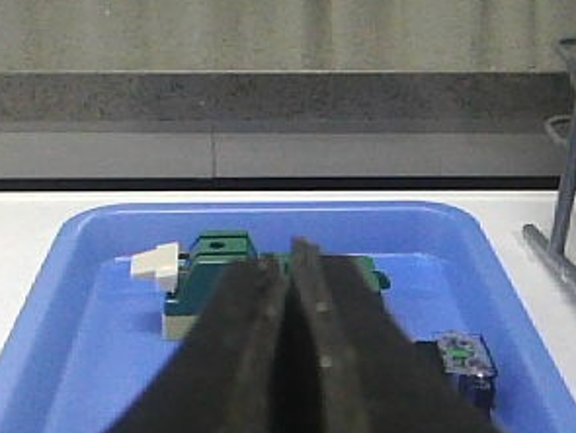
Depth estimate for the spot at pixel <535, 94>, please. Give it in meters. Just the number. 0.704
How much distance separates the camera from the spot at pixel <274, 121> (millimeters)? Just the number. 716
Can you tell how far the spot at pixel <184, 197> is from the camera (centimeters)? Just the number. 71.6
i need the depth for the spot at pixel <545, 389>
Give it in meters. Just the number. 0.445
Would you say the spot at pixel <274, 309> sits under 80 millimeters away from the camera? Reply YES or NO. NO
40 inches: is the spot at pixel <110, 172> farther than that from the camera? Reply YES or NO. NO
